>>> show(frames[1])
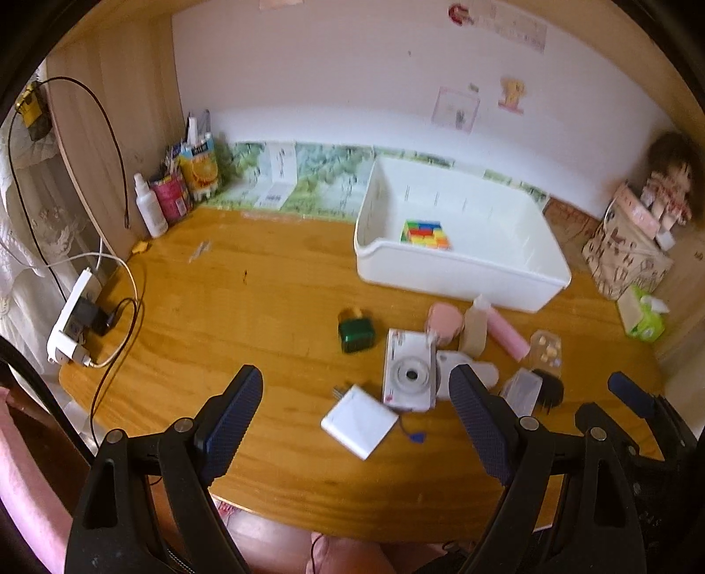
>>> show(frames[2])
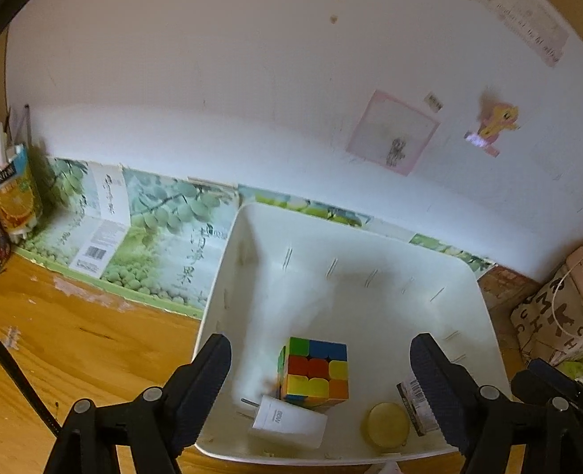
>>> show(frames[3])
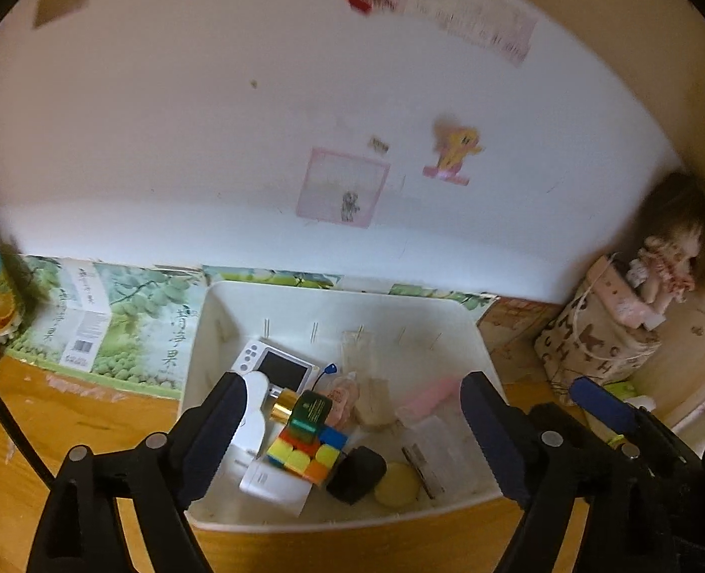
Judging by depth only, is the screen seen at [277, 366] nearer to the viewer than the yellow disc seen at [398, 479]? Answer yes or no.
No

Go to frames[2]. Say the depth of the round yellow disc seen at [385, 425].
0.214 m from the camera.

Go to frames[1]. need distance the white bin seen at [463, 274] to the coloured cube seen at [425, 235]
It's about 0.080 m.

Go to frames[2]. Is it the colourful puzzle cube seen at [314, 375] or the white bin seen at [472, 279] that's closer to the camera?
The colourful puzzle cube is nearer.

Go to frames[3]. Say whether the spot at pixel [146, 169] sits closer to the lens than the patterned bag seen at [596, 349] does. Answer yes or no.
Yes

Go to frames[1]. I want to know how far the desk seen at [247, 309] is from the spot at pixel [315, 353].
Looks like 0.112 m.

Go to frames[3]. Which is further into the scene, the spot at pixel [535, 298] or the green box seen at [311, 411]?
The spot at pixel [535, 298] is farther.

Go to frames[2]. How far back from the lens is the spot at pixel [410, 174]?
0.264 m.

